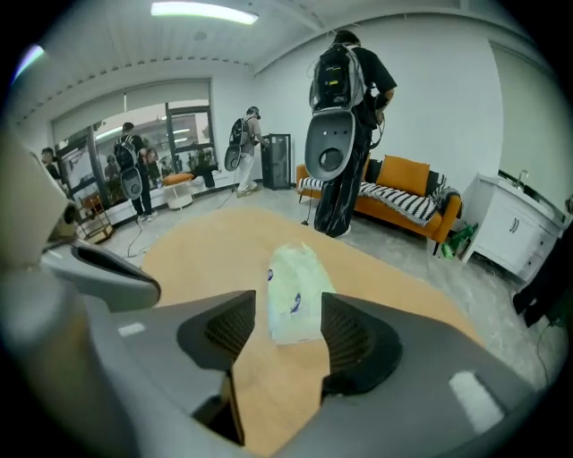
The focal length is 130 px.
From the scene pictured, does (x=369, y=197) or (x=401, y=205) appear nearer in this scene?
(x=401, y=205)

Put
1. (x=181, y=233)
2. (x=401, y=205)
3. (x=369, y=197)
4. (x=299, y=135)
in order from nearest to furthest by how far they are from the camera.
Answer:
(x=181, y=233), (x=401, y=205), (x=369, y=197), (x=299, y=135)

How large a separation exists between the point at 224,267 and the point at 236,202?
6.294 feet

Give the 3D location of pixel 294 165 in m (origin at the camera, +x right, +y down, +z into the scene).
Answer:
(0.104, -1.130, 2.384)

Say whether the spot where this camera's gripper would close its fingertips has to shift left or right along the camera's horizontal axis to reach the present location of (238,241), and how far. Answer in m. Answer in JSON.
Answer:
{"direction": "left", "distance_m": 0.134}

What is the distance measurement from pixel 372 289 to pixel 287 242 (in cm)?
22.1

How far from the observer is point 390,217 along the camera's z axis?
3.148ft

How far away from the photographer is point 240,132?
5.758ft

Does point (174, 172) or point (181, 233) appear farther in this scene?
point (174, 172)

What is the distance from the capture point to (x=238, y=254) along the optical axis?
1.057ft

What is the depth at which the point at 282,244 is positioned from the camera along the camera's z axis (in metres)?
0.35

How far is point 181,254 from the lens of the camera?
0.32 metres

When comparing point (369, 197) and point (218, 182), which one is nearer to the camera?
point (369, 197)

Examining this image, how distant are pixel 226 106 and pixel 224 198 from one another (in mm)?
1948

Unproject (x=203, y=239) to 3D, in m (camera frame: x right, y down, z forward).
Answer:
(-0.265, 0.042, 0.381)

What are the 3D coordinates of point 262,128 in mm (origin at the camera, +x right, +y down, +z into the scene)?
(-547, -2075, 2487)

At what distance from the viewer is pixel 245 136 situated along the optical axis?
183.0 cm

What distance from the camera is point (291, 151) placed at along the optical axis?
226.9 centimetres

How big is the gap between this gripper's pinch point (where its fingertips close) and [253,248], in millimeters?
249

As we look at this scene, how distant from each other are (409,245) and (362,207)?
0.55m

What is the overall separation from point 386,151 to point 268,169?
194.3 cm

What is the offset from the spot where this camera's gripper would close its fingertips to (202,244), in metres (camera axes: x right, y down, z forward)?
(-0.246, 0.003, 0.253)

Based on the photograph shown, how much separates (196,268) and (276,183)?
237.6 centimetres

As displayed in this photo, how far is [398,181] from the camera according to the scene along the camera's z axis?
107.8cm

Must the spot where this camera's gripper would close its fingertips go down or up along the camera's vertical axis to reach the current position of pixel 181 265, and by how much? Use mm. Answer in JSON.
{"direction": "down", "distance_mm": 48}

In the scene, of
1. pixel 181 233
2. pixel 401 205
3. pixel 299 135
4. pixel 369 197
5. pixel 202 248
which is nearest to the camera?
pixel 202 248

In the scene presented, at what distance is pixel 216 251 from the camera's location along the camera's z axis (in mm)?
332
